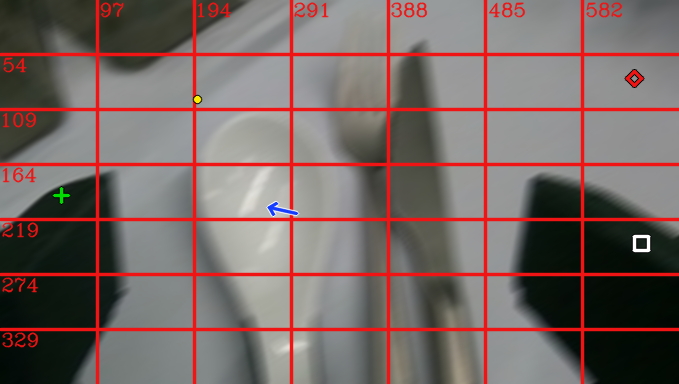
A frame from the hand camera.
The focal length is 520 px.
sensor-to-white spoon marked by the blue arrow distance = 158 millimeters
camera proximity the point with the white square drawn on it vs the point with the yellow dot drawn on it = the point with the white square drawn on it
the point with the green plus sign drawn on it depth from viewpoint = 83 millimeters
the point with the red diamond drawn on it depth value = 264 millimeters
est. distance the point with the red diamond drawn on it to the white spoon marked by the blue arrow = 201 millimeters
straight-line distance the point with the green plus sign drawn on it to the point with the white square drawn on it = 87 millimeters
